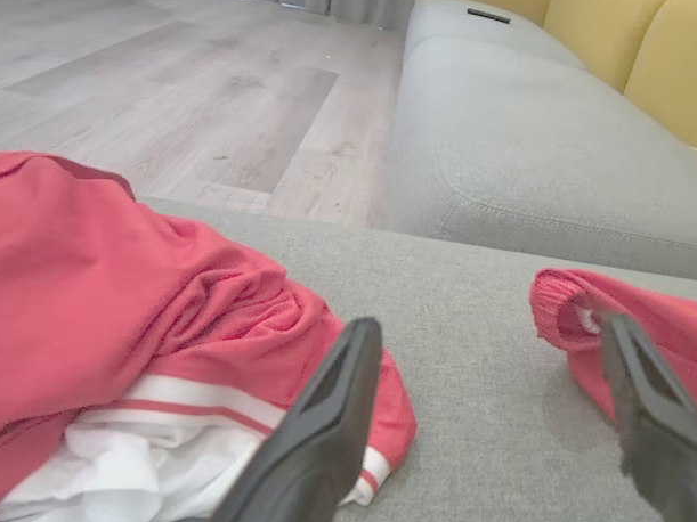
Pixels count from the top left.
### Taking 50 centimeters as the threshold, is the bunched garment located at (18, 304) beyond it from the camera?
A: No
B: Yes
A

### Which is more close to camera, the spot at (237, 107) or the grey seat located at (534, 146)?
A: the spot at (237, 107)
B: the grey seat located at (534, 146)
B

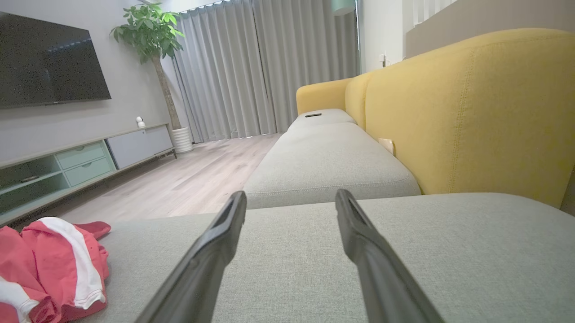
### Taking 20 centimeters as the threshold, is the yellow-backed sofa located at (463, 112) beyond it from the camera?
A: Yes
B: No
A

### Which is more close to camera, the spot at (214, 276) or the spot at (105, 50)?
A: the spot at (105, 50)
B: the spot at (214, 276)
B

